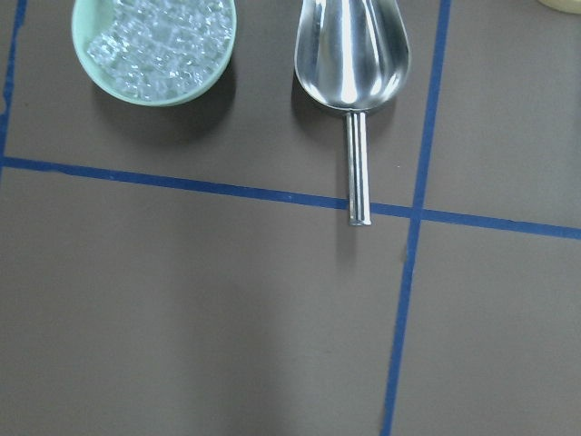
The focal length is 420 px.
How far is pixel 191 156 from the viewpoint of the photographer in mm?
396

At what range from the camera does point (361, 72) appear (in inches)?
14.52

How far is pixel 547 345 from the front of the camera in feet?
1.268

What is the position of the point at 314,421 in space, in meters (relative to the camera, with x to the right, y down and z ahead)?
(0.021, 0.191, 0.391)

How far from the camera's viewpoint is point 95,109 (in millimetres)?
399

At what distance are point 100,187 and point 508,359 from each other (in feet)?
1.358

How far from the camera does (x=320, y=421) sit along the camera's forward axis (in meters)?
0.391

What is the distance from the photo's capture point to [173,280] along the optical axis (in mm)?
395

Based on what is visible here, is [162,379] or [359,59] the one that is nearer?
[359,59]

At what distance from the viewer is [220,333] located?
0.394m

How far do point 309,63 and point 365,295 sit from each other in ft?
0.704

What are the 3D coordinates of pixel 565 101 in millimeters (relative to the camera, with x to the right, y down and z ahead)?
(254, -107, 388)

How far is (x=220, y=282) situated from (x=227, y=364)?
77mm

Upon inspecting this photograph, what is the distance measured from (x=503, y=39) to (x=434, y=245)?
0.665 ft

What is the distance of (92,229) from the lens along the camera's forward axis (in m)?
0.398

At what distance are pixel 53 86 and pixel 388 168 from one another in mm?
328

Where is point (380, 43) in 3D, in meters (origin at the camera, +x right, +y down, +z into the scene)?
(0.078, -0.152, 0.368)

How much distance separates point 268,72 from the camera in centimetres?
39.5

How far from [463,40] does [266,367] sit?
357mm

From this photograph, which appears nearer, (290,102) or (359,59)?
(359,59)
